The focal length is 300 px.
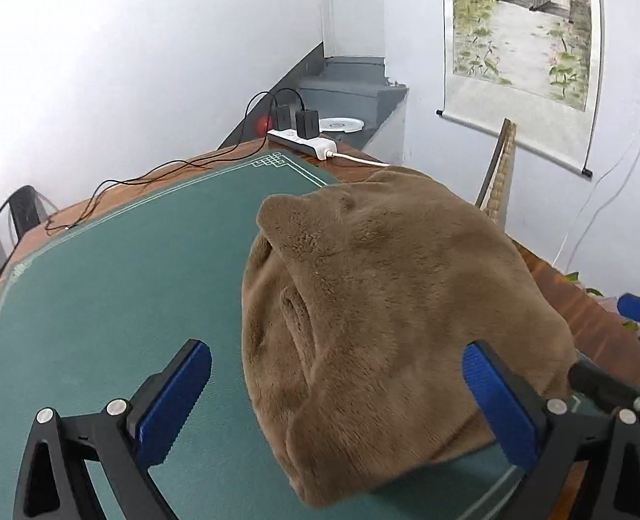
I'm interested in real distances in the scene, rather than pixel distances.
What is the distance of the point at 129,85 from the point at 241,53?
0.72 m

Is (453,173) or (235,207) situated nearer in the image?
(235,207)

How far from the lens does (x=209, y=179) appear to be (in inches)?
24.86

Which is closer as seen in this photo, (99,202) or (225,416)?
(225,416)

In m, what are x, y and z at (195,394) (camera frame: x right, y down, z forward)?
(-0.044, 0.047, 0.091)

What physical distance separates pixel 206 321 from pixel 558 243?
1374 millimetres

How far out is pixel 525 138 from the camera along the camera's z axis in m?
0.98

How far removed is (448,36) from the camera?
3.400ft

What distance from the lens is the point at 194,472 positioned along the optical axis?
0.19 m

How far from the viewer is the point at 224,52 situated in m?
1.42

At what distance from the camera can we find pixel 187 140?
166.3 centimetres

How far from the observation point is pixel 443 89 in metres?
1.22

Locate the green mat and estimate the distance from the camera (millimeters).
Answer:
[98,313], 333 millimeters

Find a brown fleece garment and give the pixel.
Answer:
(391, 328)

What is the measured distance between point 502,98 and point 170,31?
5.913ft

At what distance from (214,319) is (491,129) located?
4.429ft

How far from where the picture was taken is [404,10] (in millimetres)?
1141

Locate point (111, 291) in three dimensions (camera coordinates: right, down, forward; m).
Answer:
(-0.309, 0.048, 0.367)

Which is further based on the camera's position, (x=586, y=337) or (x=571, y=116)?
(x=571, y=116)
